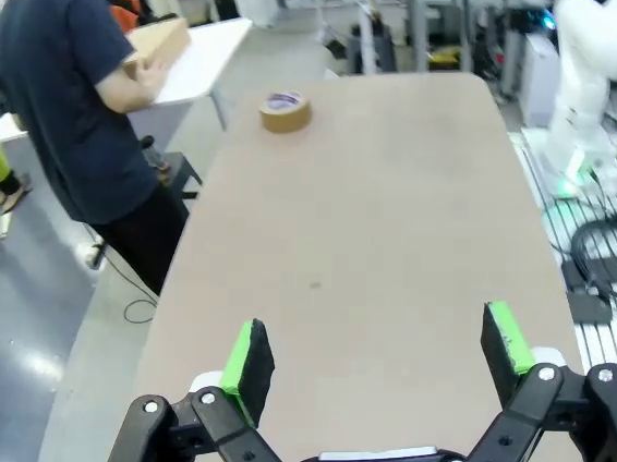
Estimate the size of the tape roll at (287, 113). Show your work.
Physical size ≈ 10.3 cm
Opposite edges: (262, 116), (310, 107)
Apparent size = √((310 - 262)² + (116 - 107)²) = 49 px
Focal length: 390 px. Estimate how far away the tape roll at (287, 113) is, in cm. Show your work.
Depth = focal length × physical size / apparent size = 390 × 10.3 / 49 = 82.0 cm
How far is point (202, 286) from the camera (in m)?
0.563
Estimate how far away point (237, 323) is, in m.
0.513
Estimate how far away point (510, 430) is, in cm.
7.5
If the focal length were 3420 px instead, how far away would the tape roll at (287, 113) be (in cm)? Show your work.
Depth = focal length × physical size / apparent size = 3420 × 10.3 / 49 = 718.9 cm
